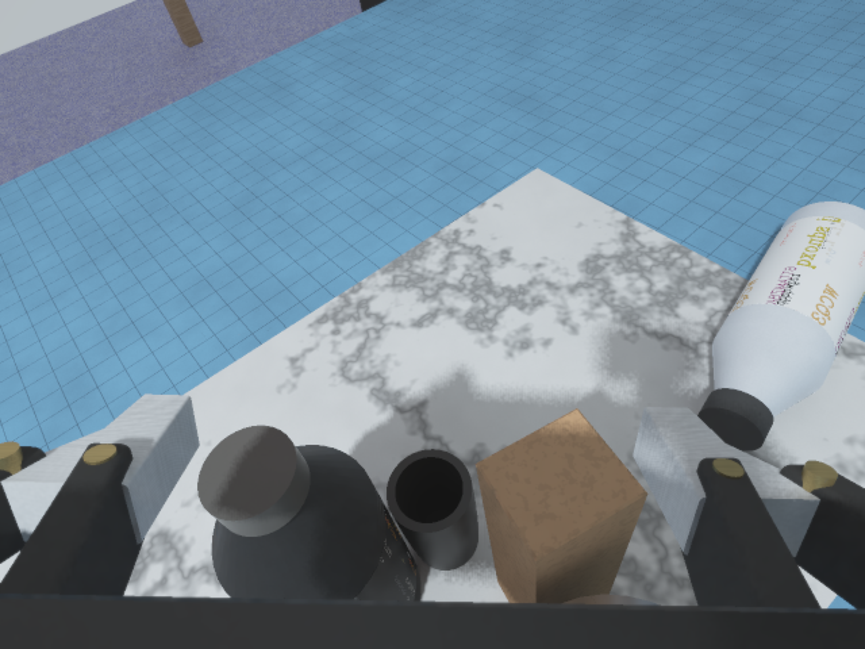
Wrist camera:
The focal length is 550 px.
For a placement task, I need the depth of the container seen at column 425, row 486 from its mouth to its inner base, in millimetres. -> 56
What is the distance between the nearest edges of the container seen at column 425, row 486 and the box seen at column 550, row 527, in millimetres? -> 15
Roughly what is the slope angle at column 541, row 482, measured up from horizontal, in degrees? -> 0
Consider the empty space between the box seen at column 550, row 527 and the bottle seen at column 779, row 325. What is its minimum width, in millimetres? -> 89
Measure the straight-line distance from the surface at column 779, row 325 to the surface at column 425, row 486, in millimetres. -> 189
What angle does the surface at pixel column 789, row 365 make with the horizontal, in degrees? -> 36
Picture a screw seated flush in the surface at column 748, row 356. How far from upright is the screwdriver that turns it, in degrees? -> 33
